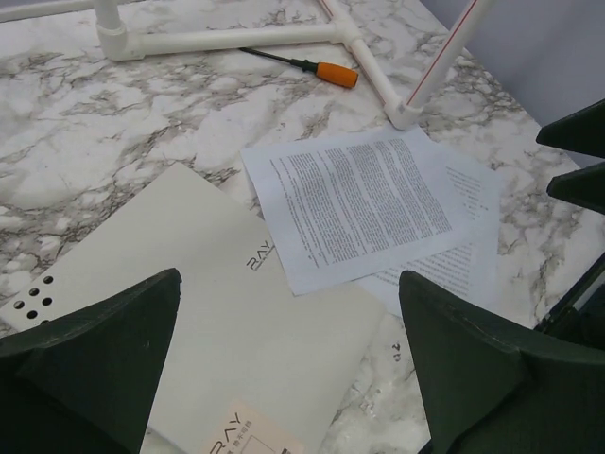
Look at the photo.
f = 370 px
Check if the surface at <307, 153> is closer to camera than the surface at <545, 139>.
No.
The surface at <363, 40> is less than 30 cm from camera, true?
No.
depth from camera for the surface at <552, 27>
62.6 cm.
Depth comparison between the surface at <550, 71> and the surface at <379, 344>: which is farther?
The surface at <550, 71>.
How far from the camera would you say the surface at <522, 83> is?
70.1 cm.
